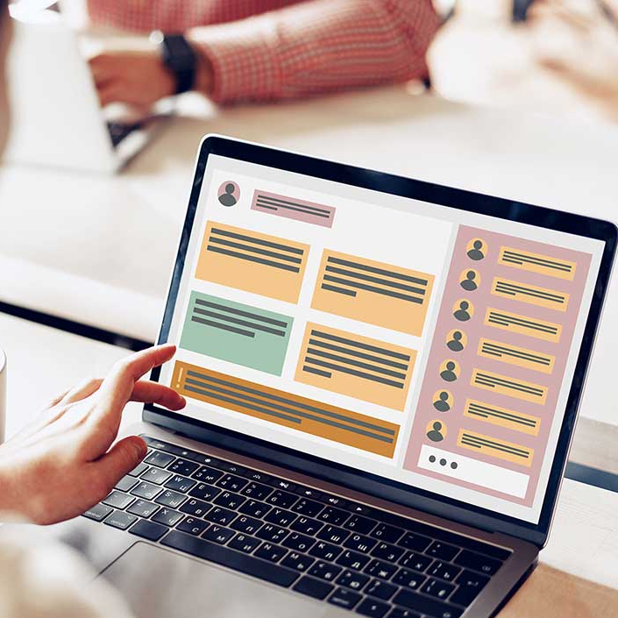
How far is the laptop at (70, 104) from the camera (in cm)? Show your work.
Opposite edges: (49, 12), (49, 169)
Actual span ≈ 17.9 cm
Span in pixels = 169 − 12 = 157 px
Focal length ≈ 1050 px
Depth = focal length × actual span / span in pixels = 1050 × 17.9 / 157 = 119.7 cm
